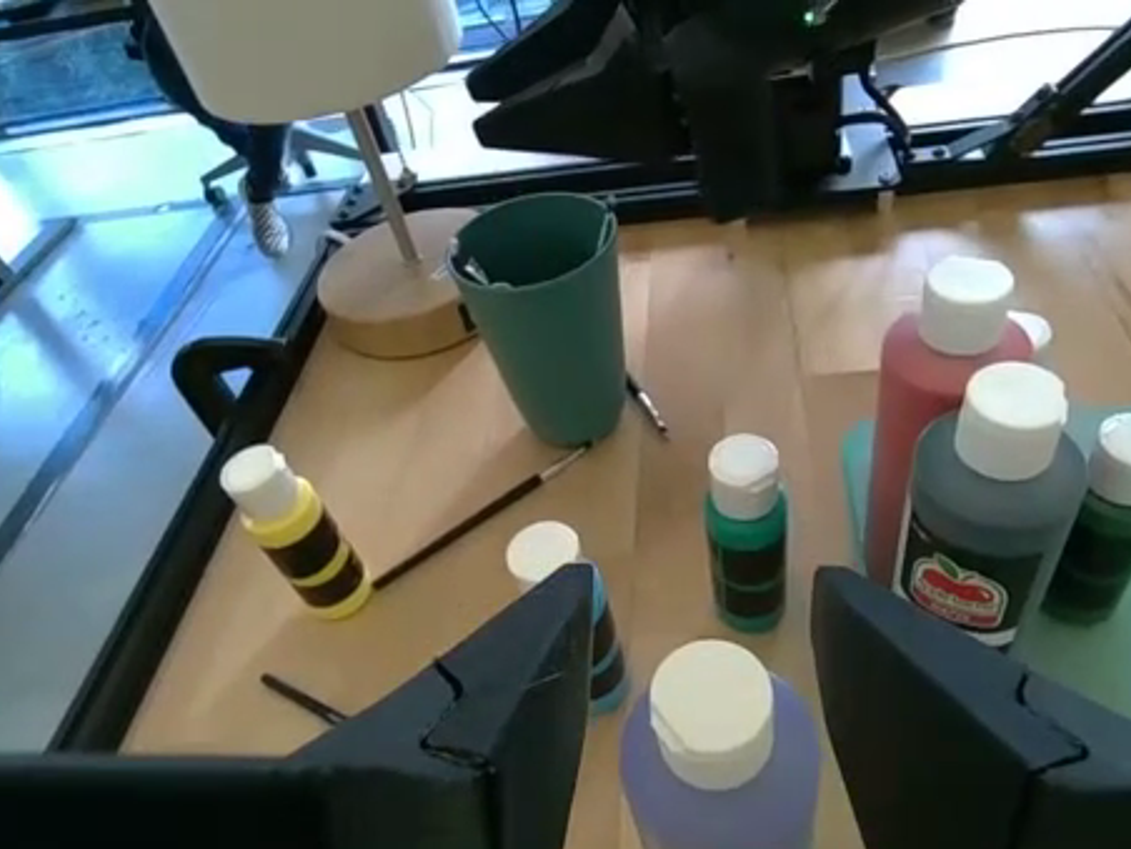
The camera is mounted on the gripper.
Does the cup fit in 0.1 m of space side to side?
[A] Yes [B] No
A
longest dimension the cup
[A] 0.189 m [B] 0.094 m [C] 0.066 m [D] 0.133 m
D
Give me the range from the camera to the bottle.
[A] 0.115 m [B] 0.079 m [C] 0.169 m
C
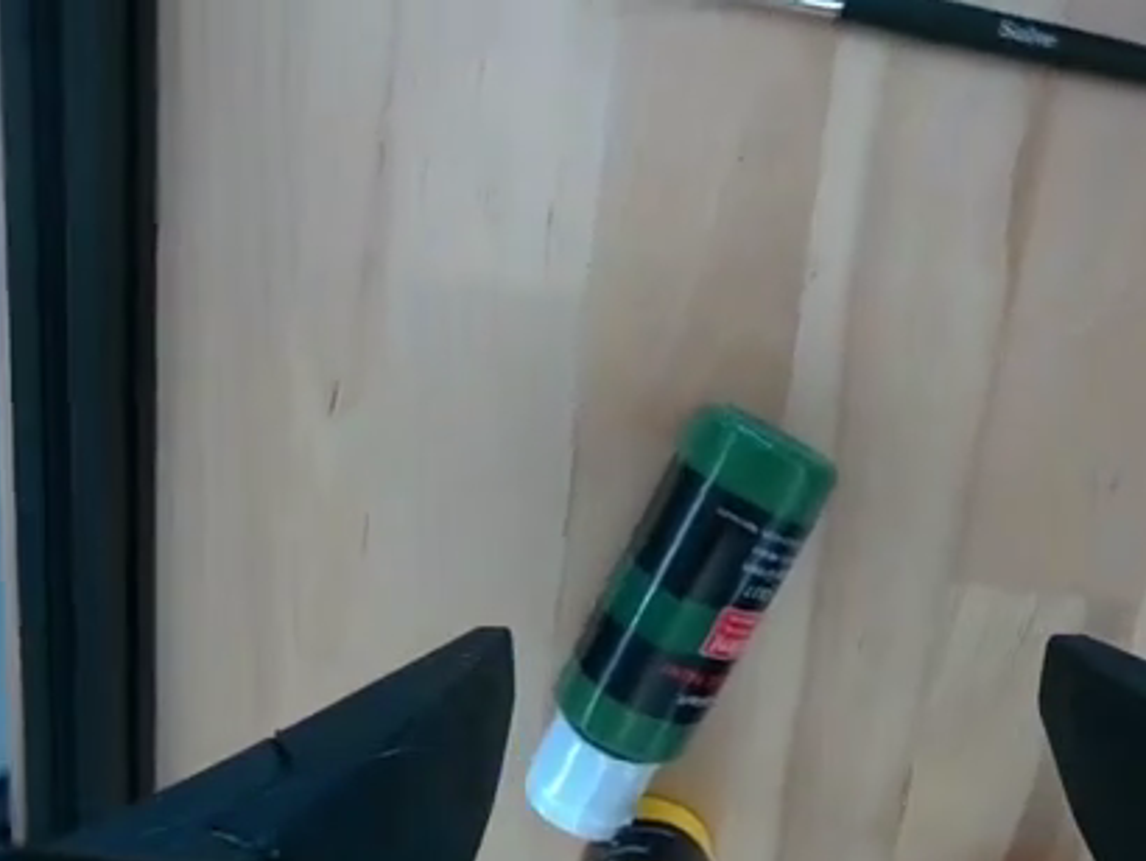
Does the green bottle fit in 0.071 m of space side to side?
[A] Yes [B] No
A
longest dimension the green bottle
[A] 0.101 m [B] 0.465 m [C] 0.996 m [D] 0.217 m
A
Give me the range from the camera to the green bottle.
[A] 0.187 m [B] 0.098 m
A
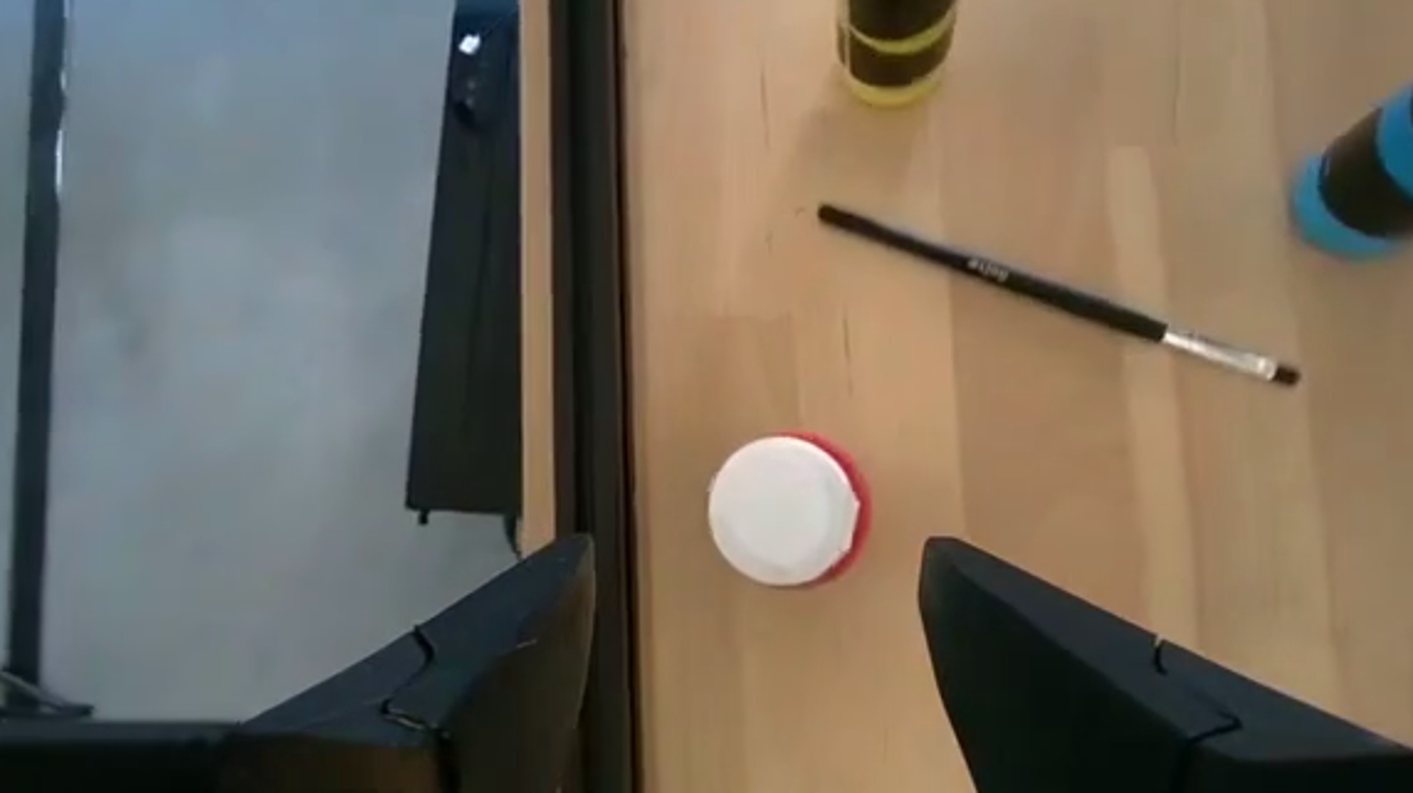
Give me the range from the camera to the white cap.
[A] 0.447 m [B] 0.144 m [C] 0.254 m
B
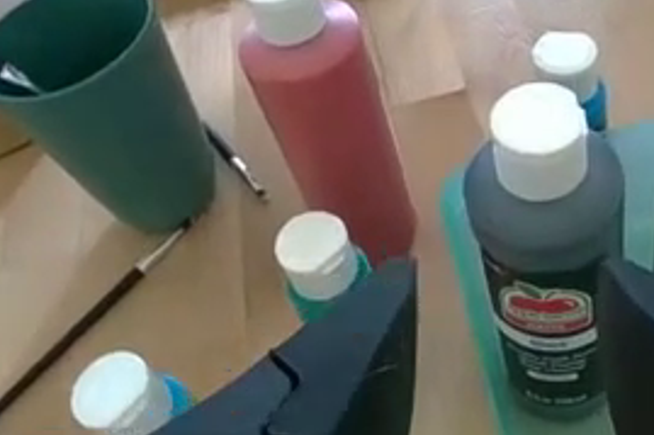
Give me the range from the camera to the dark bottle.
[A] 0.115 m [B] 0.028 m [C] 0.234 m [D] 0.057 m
C
